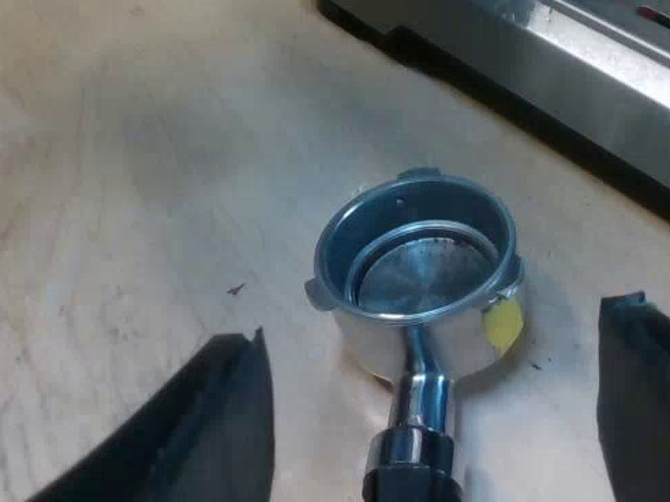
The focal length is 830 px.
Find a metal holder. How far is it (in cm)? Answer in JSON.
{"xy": [416, 280], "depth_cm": 25.7}
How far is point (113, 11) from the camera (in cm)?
41.2
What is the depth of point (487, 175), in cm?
31.2
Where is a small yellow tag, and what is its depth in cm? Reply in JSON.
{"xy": [502, 321], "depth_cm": 23.2}
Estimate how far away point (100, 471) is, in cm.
8.2
